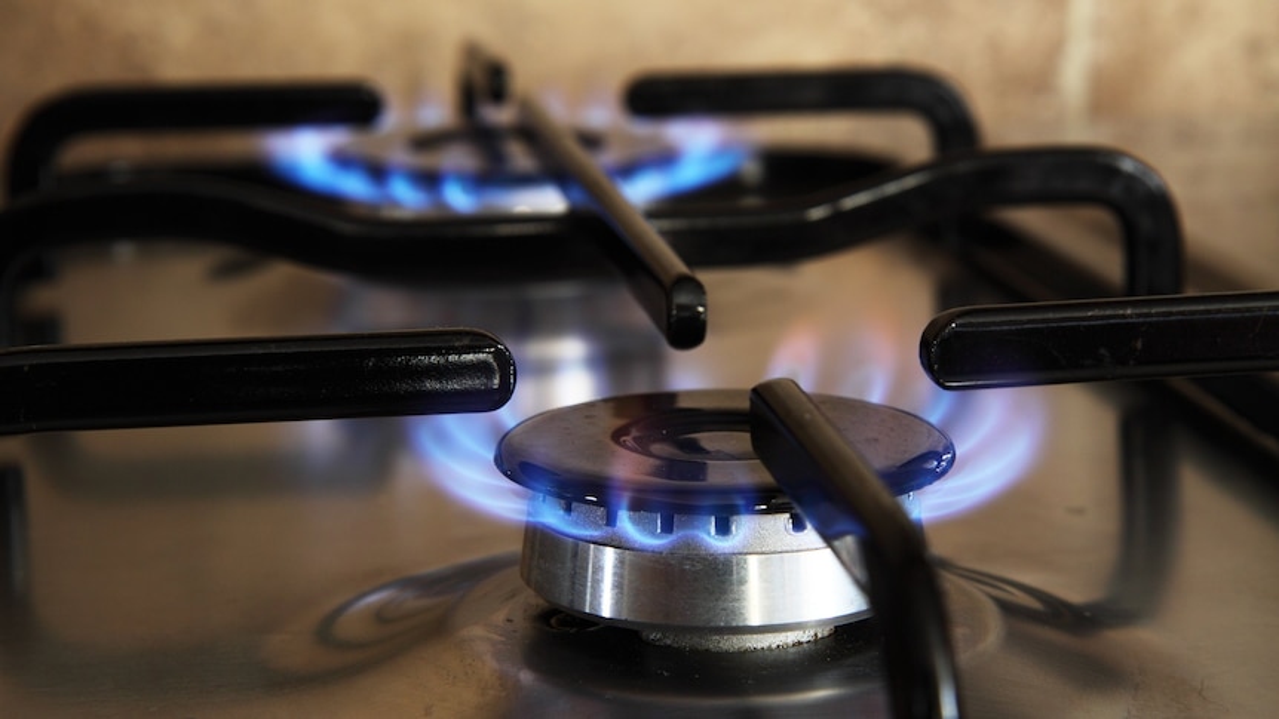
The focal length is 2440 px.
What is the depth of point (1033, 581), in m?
0.349
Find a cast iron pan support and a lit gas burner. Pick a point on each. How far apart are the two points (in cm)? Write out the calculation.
Cast iron pan support: at (810, 98), depth: about 58.1 cm
Lit gas burner: at (693, 515), depth: about 31.4 cm
Gap in the image plane: about 8.9 cm
Depth gap = 58.1 - 31.4 = 26.7 cm
Straight-line distance = sqrt(gap in the image plane^2 + depth gap^2) = sqrt(8.9^2 + 26.7^2) = 28.1 cm
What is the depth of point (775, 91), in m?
0.581
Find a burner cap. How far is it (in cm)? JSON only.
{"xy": [701, 452], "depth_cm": 33.3}
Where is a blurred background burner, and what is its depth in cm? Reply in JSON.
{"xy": [494, 168], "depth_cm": 52.6}
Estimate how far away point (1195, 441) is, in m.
0.408
